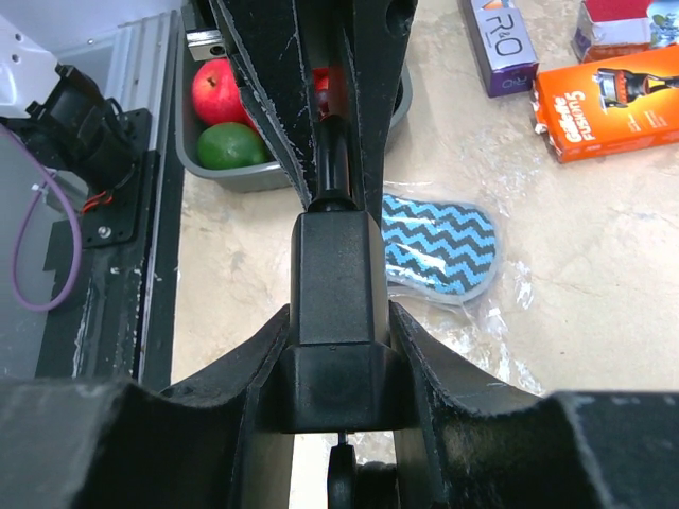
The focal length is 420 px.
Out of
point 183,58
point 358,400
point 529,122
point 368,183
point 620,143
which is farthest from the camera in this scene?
point 183,58

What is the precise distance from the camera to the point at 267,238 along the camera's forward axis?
0.448 metres

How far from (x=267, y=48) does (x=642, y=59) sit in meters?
0.466

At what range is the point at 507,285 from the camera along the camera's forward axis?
14.90 inches

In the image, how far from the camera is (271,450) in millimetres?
87

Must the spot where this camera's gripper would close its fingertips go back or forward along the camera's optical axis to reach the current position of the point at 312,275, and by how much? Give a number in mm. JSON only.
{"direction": "back", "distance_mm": 60}

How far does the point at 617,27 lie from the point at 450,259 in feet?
1.042

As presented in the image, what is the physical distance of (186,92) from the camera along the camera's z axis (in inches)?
18.69

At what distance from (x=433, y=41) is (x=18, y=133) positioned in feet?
1.519

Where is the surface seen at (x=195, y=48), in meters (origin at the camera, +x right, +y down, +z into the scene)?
(-0.057, -0.079, 0.154)

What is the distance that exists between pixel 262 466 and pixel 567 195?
0.409 meters

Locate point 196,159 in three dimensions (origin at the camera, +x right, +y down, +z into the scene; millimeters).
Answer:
(-162, -109, 446)

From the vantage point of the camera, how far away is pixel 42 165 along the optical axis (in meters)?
0.454

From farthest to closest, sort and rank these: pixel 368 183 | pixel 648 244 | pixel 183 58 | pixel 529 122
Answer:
pixel 183 58, pixel 529 122, pixel 648 244, pixel 368 183

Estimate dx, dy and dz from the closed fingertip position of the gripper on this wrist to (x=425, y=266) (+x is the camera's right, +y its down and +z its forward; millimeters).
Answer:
(65, -13, 190)

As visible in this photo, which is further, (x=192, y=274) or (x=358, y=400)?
(x=192, y=274)

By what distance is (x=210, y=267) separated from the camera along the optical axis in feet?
1.467

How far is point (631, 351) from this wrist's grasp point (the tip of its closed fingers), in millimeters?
306

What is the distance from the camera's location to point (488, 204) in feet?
1.356

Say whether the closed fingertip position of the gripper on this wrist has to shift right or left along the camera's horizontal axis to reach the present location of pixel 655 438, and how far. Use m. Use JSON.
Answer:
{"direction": "right", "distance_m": 0.025}

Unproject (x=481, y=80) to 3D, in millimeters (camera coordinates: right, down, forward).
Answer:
(153, -208, 476)

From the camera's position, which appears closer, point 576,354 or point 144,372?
point 576,354

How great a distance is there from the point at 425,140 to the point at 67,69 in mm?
365

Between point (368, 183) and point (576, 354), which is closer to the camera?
point (368, 183)

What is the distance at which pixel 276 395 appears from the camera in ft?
0.299

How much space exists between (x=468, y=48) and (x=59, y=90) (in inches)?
17.46

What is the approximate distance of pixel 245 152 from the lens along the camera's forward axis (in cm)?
43.1
